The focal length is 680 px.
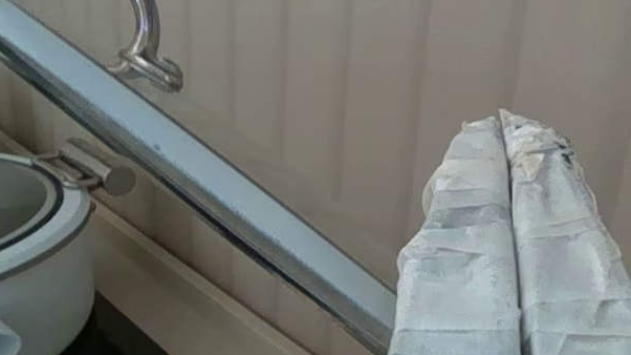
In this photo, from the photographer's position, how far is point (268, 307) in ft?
2.109

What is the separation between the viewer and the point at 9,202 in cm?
68.8

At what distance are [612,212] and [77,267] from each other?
1.518 ft

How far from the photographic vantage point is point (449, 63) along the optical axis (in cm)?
39.8

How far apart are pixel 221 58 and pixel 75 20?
0.818 ft

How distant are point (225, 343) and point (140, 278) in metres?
0.152

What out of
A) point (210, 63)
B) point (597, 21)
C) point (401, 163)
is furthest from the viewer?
point (210, 63)

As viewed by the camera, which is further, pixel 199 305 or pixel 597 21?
pixel 199 305

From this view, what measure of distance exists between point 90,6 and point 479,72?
477 millimetres

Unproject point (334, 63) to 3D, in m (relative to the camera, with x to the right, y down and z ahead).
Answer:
(0.015, -0.080, 0.476)

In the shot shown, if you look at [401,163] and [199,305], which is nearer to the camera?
[401,163]

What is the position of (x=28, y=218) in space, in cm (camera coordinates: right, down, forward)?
(-25.2, 3.7, 65.7)

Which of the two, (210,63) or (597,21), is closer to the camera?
(597,21)

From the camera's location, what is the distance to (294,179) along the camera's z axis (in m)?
0.536

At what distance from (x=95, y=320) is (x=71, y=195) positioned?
117 millimetres

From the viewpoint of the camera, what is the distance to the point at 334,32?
1.542ft

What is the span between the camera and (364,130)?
46.7cm

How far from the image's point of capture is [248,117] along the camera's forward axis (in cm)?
56.6

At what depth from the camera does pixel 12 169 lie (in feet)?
2.336

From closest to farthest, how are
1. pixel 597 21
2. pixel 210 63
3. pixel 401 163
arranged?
pixel 597 21 → pixel 401 163 → pixel 210 63

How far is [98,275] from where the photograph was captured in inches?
29.08

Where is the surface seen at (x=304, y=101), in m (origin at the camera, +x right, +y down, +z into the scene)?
(-0.007, -0.057, 0.508)

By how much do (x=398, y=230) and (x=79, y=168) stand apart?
0.398 meters
